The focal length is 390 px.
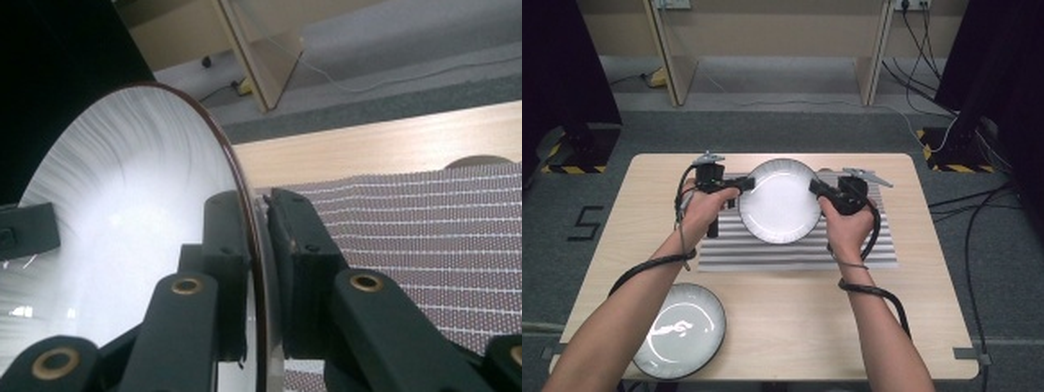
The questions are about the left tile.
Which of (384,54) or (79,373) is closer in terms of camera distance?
(79,373)

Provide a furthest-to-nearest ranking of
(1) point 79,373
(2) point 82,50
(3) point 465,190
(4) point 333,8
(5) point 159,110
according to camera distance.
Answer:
(4) point 333,8
(2) point 82,50
(3) point 465,190
(5) point 159,110
(1) point 79,373

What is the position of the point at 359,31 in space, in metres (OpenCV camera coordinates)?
(0.516, -0.867, 2.103)

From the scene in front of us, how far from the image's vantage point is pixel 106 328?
18.1 cm

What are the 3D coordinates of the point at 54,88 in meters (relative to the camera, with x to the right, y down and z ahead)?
(-0.739, -0.385, 1.312)

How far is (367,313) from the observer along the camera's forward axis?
0.063 metres

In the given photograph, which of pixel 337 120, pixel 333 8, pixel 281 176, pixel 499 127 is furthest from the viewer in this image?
pixel 337 120

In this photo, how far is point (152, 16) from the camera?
1.611m

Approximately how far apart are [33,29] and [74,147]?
138.4 cm

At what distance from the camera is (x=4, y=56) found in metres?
1.172

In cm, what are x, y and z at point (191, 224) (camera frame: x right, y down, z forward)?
(-3.0, 1.2, 16.4)

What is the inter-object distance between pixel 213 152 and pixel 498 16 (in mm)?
1966

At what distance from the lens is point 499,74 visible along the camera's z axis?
56.24 inches

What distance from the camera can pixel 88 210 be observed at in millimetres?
187

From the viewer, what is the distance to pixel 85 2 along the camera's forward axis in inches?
47.80

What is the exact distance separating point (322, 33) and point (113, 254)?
2333mm

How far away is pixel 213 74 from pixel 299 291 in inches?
100.24

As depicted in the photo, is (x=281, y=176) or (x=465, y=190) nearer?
(x=465, y=190)

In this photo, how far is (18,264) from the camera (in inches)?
7.44

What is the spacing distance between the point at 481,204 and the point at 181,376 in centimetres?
27.4

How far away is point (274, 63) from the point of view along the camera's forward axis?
1890 millimetres

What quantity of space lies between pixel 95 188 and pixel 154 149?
4.2 cm

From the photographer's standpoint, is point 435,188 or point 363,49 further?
point 363,49
